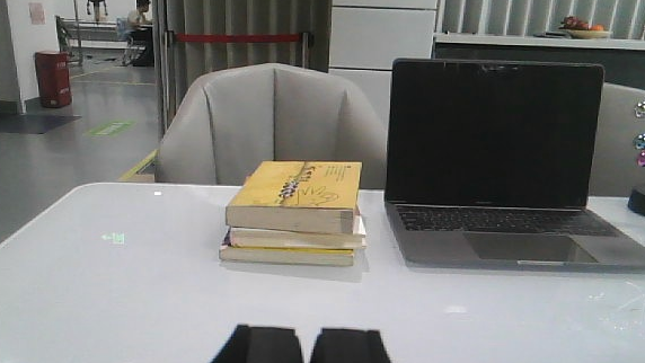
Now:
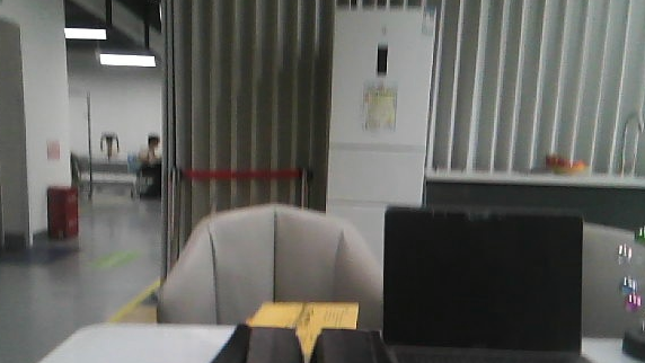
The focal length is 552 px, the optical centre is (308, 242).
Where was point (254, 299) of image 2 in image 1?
[253, 159]
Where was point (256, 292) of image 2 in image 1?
[256, 152]
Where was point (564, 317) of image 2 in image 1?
[573, 172]
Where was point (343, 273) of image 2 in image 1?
[346, 133]
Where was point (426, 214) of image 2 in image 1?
[437, 65]
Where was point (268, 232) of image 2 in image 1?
[267, 91]
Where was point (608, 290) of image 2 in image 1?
[621, 148]
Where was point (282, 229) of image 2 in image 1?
[282, 88]
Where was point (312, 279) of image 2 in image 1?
[314, 139]
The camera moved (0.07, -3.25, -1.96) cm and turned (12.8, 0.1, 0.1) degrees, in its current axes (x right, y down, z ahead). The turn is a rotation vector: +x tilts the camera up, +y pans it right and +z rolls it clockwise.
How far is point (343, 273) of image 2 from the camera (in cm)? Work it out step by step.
In image 1: (346, 133)
Lens distortion: small
Without the rotation = (346, 133) rotated by (-12.8, -0.1, -0.1) degrees = (344, 258)
Disparity in y = 258 − 273 = -15 px
Pixels from centre = 258 − 242 = 16 px
Depth = (focal length × move down − pixels from centre × move ahead) / disparity = (552 × (-3.25) − 16 × (-1.96)) / (-15) = (-1794 − (-31.36)) / (-15) = -1762.64 / (-15) = 117.5 cm
